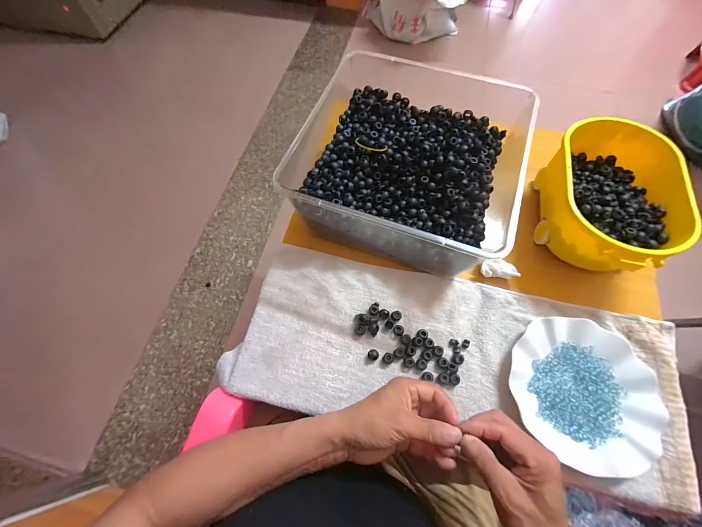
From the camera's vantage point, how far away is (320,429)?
320mm

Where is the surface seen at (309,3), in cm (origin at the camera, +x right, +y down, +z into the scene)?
(-25.5, -161.1, 182.3)

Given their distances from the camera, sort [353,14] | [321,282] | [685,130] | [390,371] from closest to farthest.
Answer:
[390,371], [321,282], [685,130], [353,14]

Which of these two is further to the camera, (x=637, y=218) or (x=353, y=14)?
(x=353, y=14)

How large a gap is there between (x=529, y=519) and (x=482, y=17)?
206.0cm

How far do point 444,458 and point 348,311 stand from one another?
21.6cm

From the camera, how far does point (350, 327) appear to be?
1.431 ft

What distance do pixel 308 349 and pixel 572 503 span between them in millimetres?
772

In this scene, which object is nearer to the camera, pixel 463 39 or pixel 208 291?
pixel 208 291

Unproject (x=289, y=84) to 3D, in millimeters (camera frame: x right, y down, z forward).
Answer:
(-298, -867, 1429)

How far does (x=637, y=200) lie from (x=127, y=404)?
4.010 feet

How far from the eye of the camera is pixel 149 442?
803 mm

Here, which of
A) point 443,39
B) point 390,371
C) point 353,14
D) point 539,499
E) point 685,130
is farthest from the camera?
point 353,14

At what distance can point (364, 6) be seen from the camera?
5.654 ft

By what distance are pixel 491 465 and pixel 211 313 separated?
2.917 ft

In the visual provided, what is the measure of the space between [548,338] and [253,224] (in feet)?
3.13

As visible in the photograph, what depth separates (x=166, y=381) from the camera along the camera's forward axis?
2.803 ft

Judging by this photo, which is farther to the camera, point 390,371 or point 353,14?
point 353,14

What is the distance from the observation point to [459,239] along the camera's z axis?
42.2 centimetres

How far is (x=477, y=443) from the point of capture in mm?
293

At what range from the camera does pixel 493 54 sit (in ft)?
5.06

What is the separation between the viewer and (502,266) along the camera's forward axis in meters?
0.45

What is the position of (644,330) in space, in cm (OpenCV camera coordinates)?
(40.7, 9.2, 40.8)
